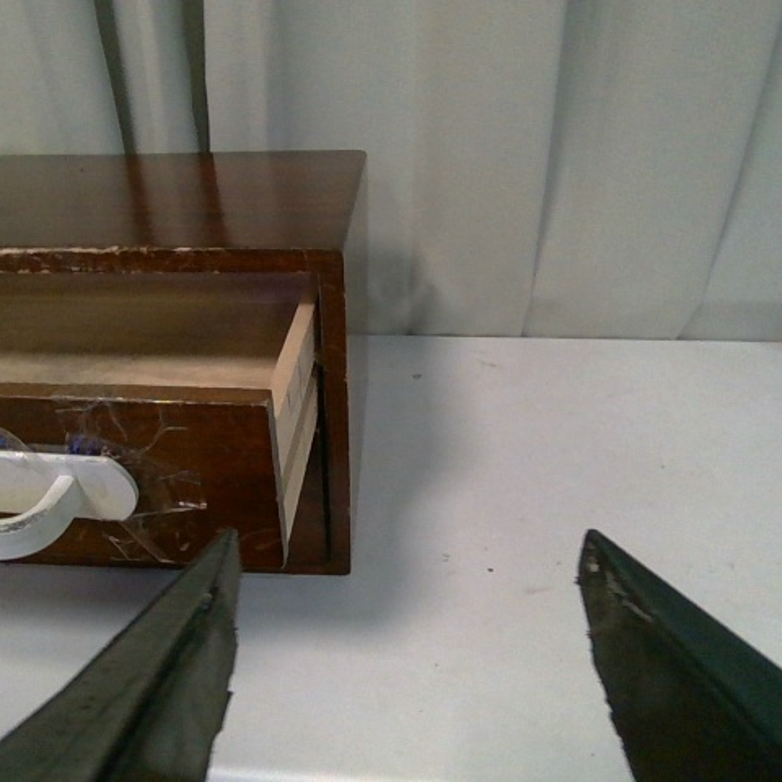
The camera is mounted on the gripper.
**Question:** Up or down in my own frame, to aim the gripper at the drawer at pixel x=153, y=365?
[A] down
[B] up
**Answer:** [A]

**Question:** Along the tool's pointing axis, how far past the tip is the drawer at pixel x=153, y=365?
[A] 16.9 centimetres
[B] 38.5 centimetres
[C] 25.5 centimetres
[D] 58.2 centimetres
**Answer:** [C]

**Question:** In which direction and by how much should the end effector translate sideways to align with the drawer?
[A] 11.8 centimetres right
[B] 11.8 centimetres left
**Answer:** [B]

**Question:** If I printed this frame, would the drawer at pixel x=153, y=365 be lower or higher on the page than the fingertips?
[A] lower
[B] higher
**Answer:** [B]

